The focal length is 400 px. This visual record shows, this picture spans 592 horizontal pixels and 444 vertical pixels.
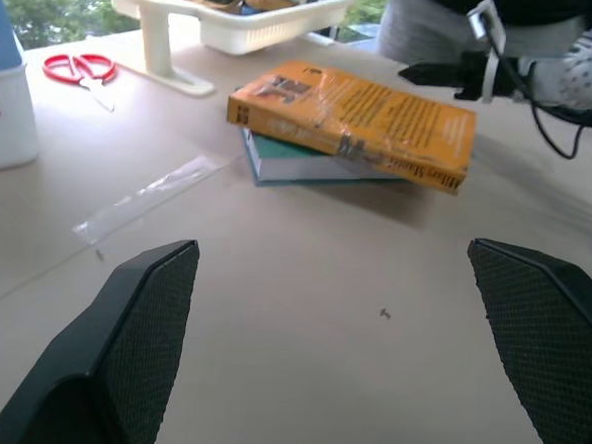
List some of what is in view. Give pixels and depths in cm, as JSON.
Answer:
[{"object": "scissors", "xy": [79, 70], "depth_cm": 49.4}, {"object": "teal book", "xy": [317, 165], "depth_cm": 38.0}]

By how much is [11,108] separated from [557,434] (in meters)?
0.385

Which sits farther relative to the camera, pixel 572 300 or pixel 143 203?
pixel 143 203

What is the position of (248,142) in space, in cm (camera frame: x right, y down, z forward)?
(-4.9, -8.2, 40.9)

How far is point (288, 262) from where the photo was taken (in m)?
0.315

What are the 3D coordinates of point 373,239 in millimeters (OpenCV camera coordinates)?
(68, 15, 352)

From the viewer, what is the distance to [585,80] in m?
0.396

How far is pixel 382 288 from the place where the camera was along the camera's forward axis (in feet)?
1.013

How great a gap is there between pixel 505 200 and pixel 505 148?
0.381ft

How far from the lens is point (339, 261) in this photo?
12.77 inches

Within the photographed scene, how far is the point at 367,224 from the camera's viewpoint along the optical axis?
14.42 inches

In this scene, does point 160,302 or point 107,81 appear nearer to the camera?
point 160,302

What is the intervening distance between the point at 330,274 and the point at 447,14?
2.149 ft

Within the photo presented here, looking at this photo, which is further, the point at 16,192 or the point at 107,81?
the point at 107,81

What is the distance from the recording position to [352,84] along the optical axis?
0.443 metres

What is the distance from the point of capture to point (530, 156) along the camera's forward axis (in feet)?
1.658

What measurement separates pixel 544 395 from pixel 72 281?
28.4cm

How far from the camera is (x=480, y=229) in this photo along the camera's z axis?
0.388 meters
